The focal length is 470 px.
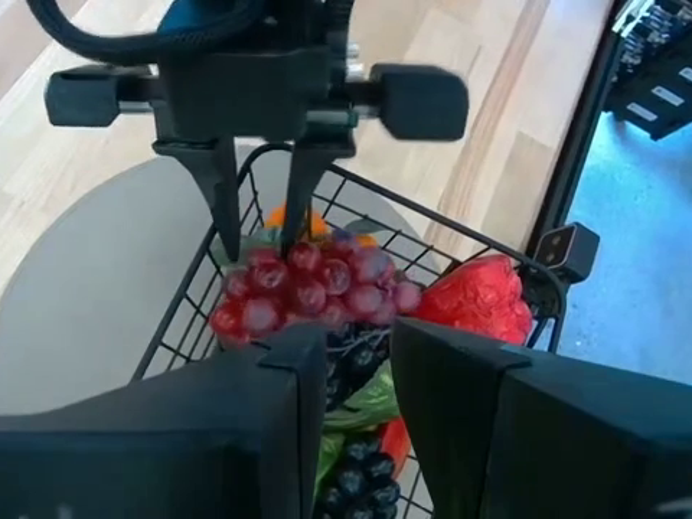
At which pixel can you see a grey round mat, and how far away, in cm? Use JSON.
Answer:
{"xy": [78, 317], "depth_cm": 34.4}

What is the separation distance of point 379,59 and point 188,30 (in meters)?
0.370

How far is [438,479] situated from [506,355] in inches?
1.16

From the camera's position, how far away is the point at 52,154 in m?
0.371

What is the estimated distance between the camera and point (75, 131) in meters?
0.381

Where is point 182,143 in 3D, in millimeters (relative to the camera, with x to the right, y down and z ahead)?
(-79, -56, 218)

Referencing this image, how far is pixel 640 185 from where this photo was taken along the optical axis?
6.151 ft

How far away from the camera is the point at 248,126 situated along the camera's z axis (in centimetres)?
17.2

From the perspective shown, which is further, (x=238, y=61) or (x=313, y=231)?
(x=313, y=231)

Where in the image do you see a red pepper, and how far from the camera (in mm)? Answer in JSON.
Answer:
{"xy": [480, 294], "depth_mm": 287}

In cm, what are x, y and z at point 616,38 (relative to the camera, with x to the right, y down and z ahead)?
(32.7, -26.9, 59.2)

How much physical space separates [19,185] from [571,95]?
0.566 meters

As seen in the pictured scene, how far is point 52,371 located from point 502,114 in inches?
19.18

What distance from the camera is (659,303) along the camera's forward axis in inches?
68.99

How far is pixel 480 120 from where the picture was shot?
501 millimetres

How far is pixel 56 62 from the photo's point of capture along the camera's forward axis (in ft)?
1.281

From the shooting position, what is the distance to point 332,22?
0.176 metres

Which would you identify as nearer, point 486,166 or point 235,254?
point 235,254

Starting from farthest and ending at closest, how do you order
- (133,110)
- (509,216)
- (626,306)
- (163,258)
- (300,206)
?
1. (626,306)
2. (509,216)
3. (163,258)
4. (300,206)
5. (133,110)
